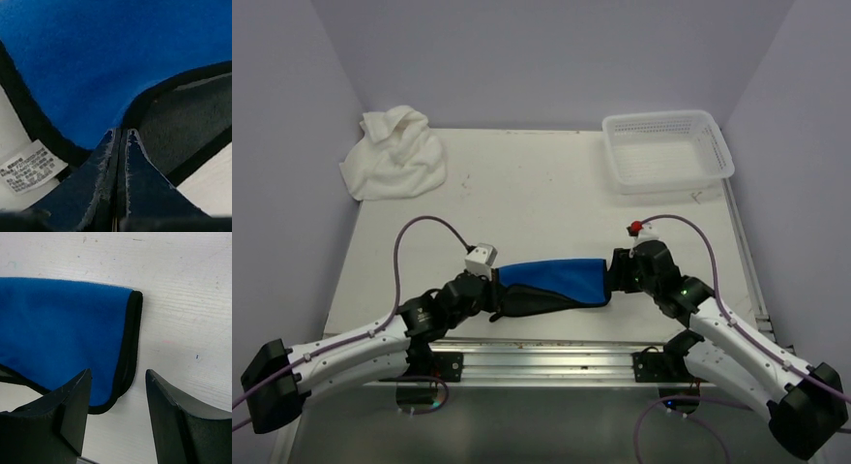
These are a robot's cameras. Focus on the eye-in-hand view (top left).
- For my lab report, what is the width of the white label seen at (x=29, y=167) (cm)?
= 2.7
